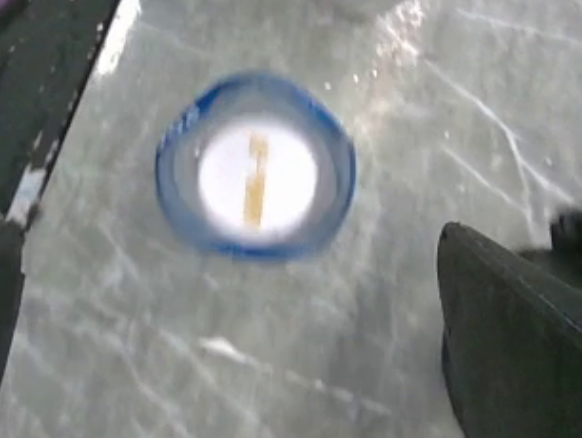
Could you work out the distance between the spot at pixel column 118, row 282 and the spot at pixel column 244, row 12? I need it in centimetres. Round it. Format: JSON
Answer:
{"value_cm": 16}
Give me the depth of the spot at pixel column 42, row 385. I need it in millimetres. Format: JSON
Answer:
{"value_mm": 391}
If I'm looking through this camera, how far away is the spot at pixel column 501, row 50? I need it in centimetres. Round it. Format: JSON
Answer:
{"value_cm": 40}
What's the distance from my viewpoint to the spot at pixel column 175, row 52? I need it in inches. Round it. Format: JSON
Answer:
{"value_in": 15}
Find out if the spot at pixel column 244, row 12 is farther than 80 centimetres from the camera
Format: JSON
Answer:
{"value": false}
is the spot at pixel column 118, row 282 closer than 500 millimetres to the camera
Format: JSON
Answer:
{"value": true}
